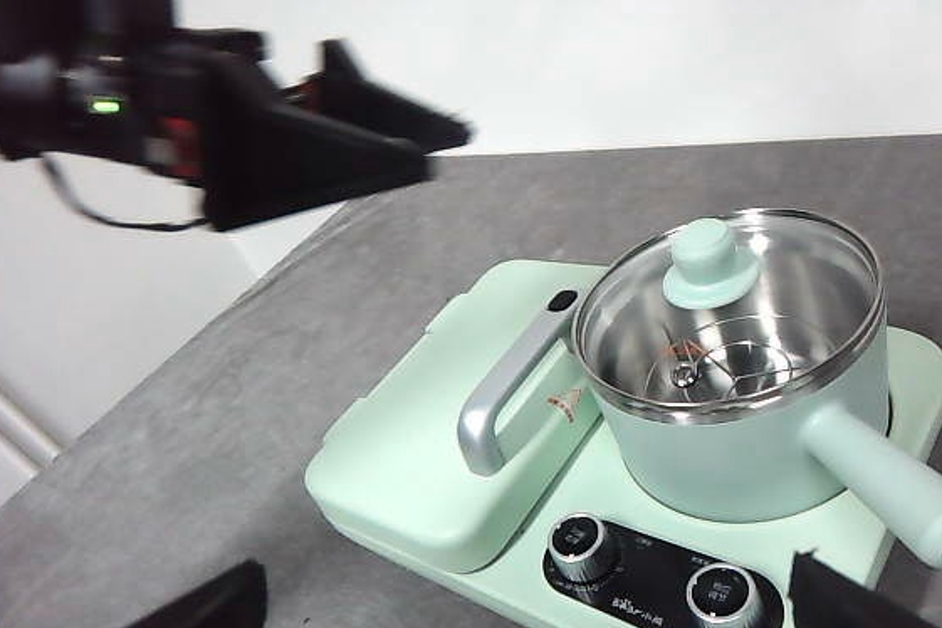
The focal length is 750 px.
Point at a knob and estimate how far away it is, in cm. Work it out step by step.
Location: (724, 603)
Opposite edges: (698, 617), (756, 587)
Size in pixels = sqrt((756 - 698)^2 + (617 - 587)^2) = 65 px
True size: about 3.0 cm
Distance from the camera = focal length * true size / size in pixels = 750 * 3.0 / 65 = 34.6 cm
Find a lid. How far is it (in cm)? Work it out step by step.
Location: (739, 311)
Opposite edges: (584, 368), (874, 260)
Size in pixels = sqrt((874 - 584)^2 + (368 - 260)^2) = 309 px
True size: about 15.2 cm
Distance from the camera = focal length * true size / size in pixels = 750 * 15.2 / 309 = 36.9 cm
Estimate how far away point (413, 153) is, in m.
0.32
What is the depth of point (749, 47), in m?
0.73
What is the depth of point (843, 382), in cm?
34.6
